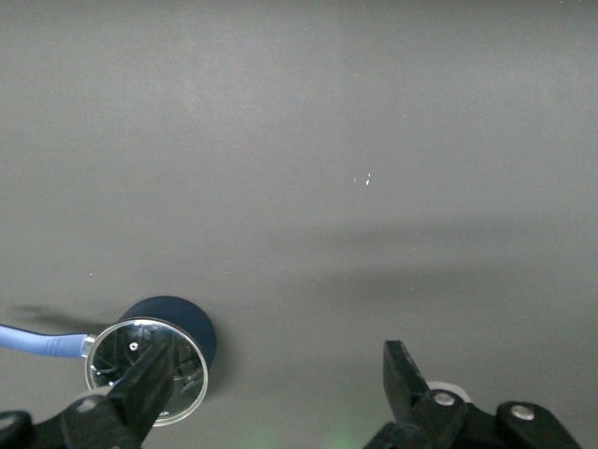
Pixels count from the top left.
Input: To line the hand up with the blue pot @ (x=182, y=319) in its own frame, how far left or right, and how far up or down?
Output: Shift 166 millimetres left and 104 millimetres down.
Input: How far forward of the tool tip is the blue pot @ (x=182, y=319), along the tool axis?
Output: Looks like 360 millimetres.
